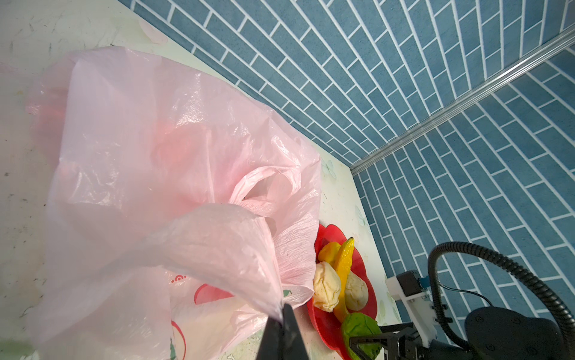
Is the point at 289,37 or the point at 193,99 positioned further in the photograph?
the point at 289,37

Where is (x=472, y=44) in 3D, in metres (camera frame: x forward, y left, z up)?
(0.576, -0.548, 0.406)

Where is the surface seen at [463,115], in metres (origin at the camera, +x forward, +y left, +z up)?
(0.736, -0.670, 0.280)

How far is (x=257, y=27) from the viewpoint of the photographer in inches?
18.80

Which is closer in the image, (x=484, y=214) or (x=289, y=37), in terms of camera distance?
(x=289, y=37)

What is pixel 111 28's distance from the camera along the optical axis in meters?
0.350

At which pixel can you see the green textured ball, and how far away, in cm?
(358,330), 34.5 cm

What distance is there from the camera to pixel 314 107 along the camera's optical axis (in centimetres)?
68.4

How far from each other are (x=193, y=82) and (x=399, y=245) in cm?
85.5

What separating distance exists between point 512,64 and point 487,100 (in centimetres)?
10.1

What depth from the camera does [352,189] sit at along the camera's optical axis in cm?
85.0

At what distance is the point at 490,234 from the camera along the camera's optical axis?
1.999ft

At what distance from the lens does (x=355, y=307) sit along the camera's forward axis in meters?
0.415

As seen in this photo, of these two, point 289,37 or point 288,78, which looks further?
point 288,78

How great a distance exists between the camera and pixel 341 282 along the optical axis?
1.299 ft

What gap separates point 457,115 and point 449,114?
0.079 ft

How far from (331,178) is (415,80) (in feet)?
1.282

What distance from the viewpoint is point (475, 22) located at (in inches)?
20.91
